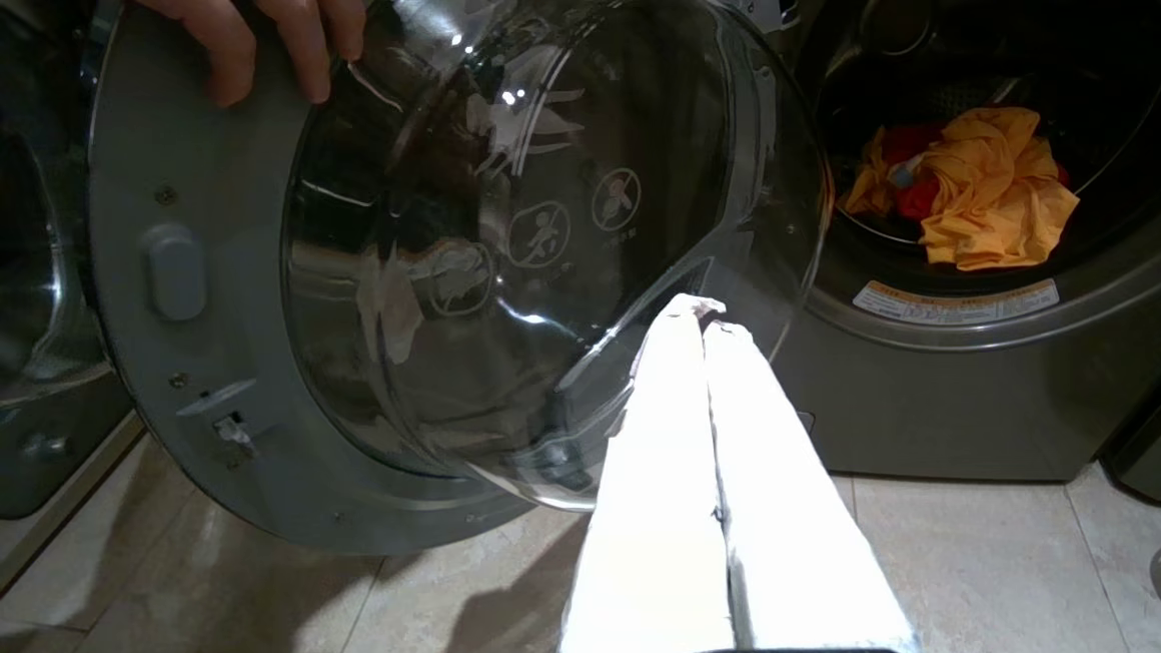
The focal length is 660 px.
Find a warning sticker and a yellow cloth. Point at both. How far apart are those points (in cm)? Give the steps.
Warning sticker: at (905, 306), depth ~ 81.8 cm
Yellow cloth: at (1003, 206), depth ~ 80.9 cm
Difference in the image plane ~ 17.2 cm
Depth difference = 81.8 - 80.9 = 0.9 cm
Total distance = sqrt(difference in the image plane**2 + depth difference**2) = sqrt(17.2**2 + 0.9**2) = 17.2 cm
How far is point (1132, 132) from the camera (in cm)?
76.1
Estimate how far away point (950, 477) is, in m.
1.00
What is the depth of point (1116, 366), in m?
0.83
